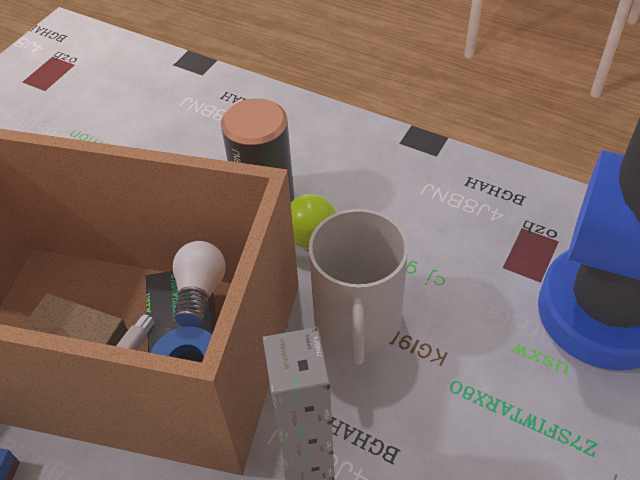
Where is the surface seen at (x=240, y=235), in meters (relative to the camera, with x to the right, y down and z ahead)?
(-0.073, -0.004, 0.684)

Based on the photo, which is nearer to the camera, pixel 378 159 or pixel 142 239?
pixel 142 239

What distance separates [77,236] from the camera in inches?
29.47

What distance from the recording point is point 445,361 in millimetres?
691

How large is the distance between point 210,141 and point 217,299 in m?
0.231

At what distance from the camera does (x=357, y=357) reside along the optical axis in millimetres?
632

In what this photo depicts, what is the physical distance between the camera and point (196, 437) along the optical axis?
1.918ft

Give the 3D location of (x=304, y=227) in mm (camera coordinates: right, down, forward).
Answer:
(-15, -12, 739)

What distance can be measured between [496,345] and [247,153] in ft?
0.989

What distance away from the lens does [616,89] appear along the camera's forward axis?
2095 mm

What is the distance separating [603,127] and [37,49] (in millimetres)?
1521

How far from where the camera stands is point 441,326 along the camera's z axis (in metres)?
0.715

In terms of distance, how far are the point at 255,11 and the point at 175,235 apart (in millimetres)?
1833

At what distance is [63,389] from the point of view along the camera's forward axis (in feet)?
1.867

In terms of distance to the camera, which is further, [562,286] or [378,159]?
[378,159]

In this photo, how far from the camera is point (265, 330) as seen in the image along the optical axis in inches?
24.81

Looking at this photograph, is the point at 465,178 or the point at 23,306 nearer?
the point at 23,306
